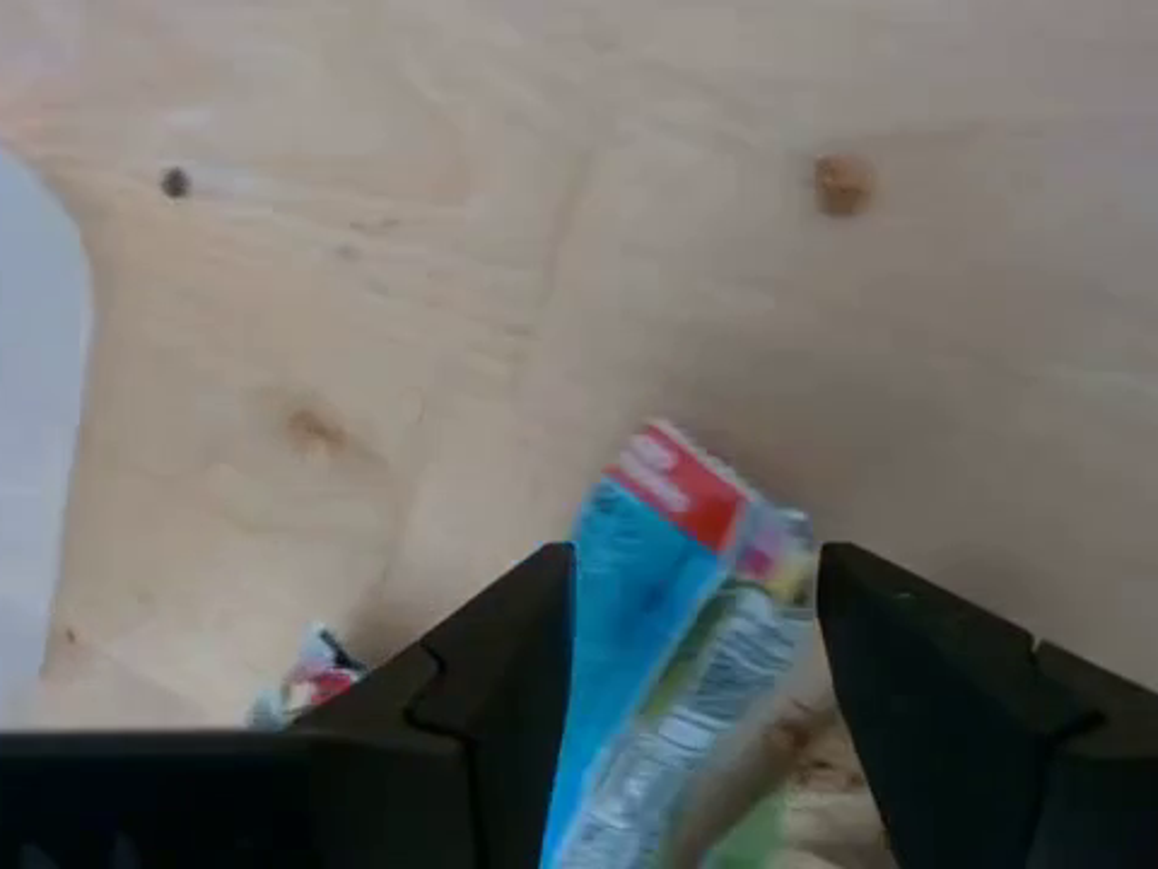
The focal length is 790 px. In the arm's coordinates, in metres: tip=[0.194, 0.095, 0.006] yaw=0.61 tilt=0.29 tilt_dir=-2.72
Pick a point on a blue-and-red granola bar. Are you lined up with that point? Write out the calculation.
Blue-and-red granola bar: pixel (676, 604)
Where the gripper would land: (706, 558)
Gap right in the image ≈ -0.004 m
Gap up in the image ≈ -0.007 m
Image right, in the arm's axes = (cos(yaw), sin(yaw)) = (cos(0.61), sin(0.61)) = (0.820, 0.573)
Image up, in the arm's axes = (-sin(yaw), cos(yaw)) = (-0.573, 0.820)
Move = gap right × image right + gap up × image up = -0.004 × (0.820, 0.573) + (-0.007) × (-0.573, 0.820) = (0.001, -0.008) m
New position = tip + move = (0.194, 0.095) + (0.001, -0.008) = (0.195, 0.087) m
Distance to move = √(0.001² + (-0.008)²) = 0.008 m
Lined up (within 0.02 m)? 0.008 < 0.02, so yes
